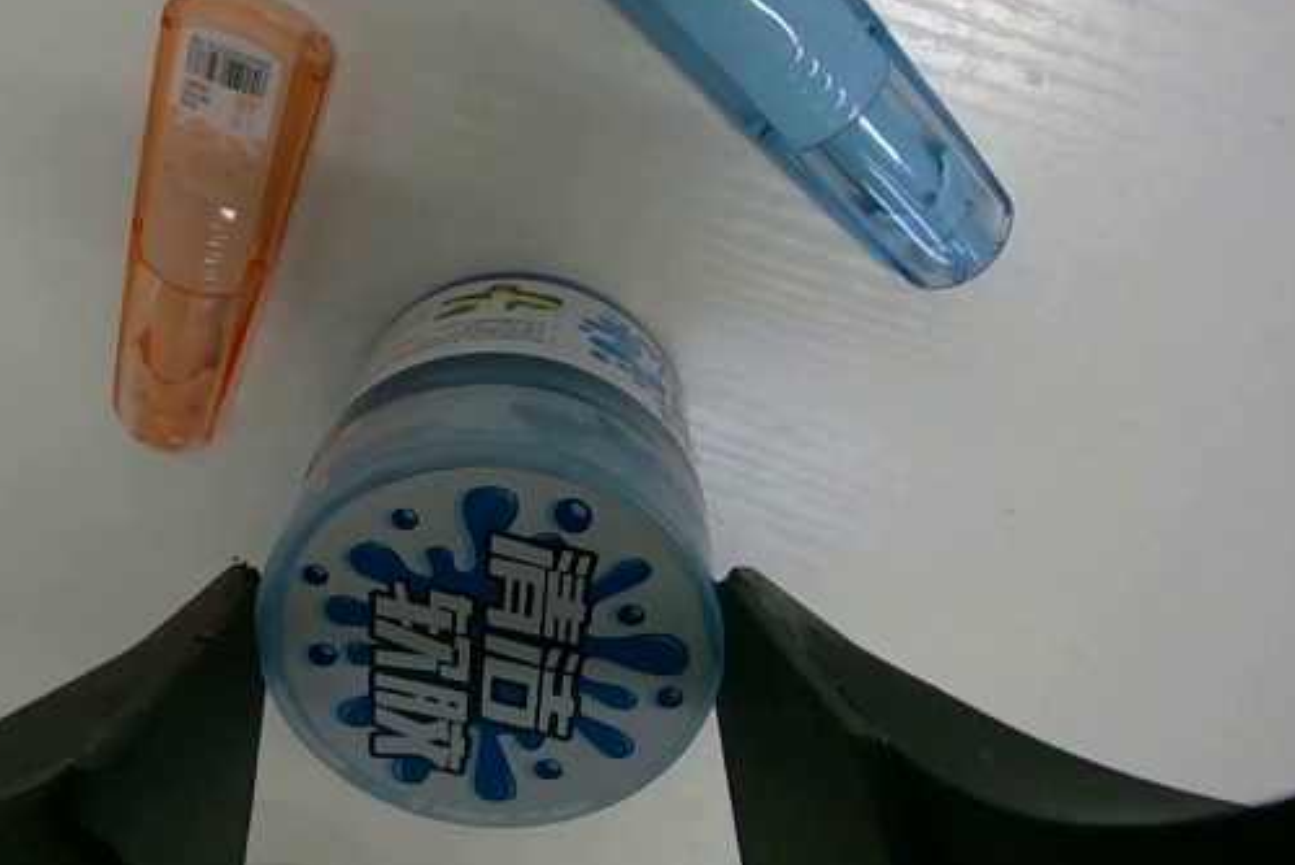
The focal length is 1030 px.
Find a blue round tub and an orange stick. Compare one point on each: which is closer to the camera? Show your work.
Blue round tub: pixel (491, 674), depth ~ 13.9 cm
Orange stick: pixel (206, 219), depth ~ 17.3 cm
Comparison: 13.9 < 17.3
Closer to the camera: blue round tub
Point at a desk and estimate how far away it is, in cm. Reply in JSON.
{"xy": [1119, 531], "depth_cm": 20.1}
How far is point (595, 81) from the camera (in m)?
0.170
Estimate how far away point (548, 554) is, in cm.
13.0
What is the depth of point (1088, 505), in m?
0.199
